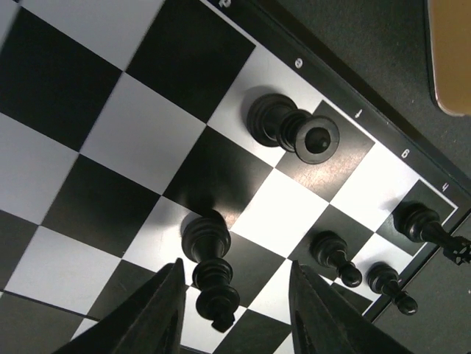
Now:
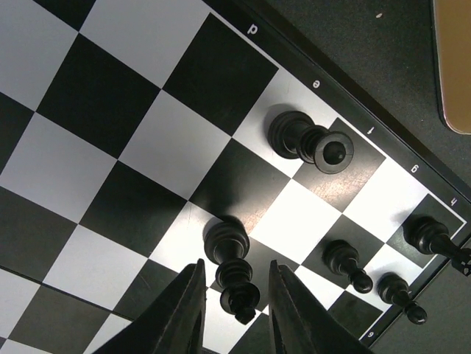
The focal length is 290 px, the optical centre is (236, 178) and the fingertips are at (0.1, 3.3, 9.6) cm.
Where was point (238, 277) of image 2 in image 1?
[216, 280]
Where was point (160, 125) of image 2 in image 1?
[125, 112]
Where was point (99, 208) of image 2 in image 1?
[63, 207]
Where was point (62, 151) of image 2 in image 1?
[13, 145]
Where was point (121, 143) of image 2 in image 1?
[82, 134]
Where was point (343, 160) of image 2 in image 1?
[327, 148]
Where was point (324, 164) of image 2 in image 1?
[306, 154]
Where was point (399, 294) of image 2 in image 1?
[389, 284]
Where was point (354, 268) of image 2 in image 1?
[342, 260]
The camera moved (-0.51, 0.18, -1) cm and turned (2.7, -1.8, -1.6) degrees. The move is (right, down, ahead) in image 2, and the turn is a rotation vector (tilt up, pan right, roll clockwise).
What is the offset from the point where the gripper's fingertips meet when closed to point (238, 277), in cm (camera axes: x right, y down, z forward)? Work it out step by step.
In image 1: (216, 280)
Lens distortion: small
Without the rotation = (216, 280) rotated by (-2.7, 1.8, 1.6) degrees = (222, 295)
Parallax in y = 295 - 277 = 18 px
Pixels from centre = 295 - 178 = 117 px
Depth = (focal length * move down - pixels from centre * move ahead) / parallax = (290 * 0.18 - 117 * (-1)) / 18 = (52.2 - (-117)) / 18 = 169.2 / 18 = 9.4 cm
Right of the camera = (x - centre x) * depth / focal length = (238 - 236) * 9.4 / 290 = 0.1 cm
Down from the camera = (y - centre y) * depth / focal length = (277 - 178) * 9.4 / 290 = 3.2 cm
Offset = (right, down, depth) - fingertips = (0.1, 3.2, 9.4) - (0.1, 3.3, 9.6) = (0.0, -0.1, -0.2) cm
Between the fingers? yes
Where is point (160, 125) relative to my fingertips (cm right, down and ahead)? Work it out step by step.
In image 1: (125, 112)
Lens distortion: small
Without the rotation = (125, 112) rotated by (-2.7, 1.8, 1.6) degrees = (138, 124)
Parallax in x = 138 - 160 = -22 px
Pixels from centre = 138 - 236 = -98 px
Depth = (focal length * move right - pixels from centre * move ahead) / parallax = (290 * (-0.51) - (-98) * (-1)) / (-22) = (-147.9 - 98) / (-22) = -245.9 / (-22) = 11.2 cm
Right of the camera = (x - centre x) * depth / focal length = (160 - 236) * 11.2 / 290 = -2.9 cm
Down from the camera = (y - centre y) * depth / focal length = (125 - 178) * 11.2 / 290 = -2.0 cm
Offset = (right, down, depth) - fingertips = (-2.9, -2.0, 11.2) - (0.1, 3.3, 9.6) = (-3.0, -5.3, 1.6) cm
Between the fingers? no
